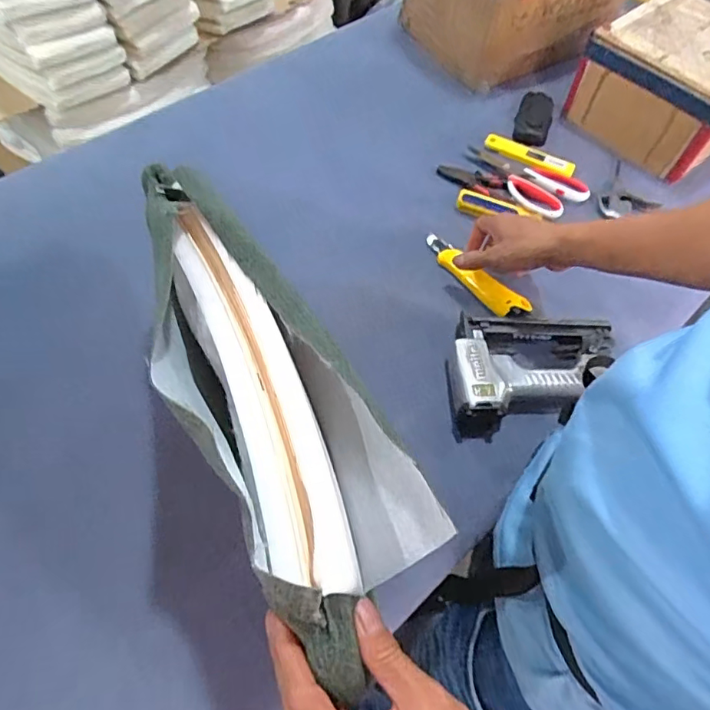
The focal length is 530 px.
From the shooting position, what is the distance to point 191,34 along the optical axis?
4.302 ft

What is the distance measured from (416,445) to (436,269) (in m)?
0.24

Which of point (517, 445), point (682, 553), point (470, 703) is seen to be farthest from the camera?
point (517, 445)

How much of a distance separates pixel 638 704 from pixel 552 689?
8.7cm

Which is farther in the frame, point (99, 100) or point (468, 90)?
point (99, 100)

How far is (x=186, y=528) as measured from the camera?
1.637 feet

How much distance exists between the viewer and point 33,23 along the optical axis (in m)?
1.02

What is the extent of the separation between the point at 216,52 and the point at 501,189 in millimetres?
1004

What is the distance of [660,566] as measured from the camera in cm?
26.9

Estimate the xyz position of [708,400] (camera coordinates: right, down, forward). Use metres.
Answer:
(0.172, 0.022, 0.262)

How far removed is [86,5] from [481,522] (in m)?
1.25

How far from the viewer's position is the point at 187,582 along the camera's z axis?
47.2cm

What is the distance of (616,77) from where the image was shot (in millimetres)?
739

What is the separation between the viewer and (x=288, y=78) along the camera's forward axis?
0.80 metres

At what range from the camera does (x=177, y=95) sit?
141.6 centimetres

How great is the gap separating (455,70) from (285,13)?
33.40 inches

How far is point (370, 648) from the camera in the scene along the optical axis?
29.1 centimetres

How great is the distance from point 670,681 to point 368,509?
187 mm

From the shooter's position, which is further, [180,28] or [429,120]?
[180,28]

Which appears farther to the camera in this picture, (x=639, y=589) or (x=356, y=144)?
(x=356, y=144)

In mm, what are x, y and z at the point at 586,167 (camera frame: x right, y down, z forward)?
(337, -274, 781)

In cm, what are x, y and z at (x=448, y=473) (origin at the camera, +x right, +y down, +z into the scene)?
(9.6, 12.1, 55.1)

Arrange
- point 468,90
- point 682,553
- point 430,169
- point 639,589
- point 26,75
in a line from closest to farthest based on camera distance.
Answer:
1. point 682,553
2. point 639,589
3. point 430,169
4. point 468,90
5. point 26,75
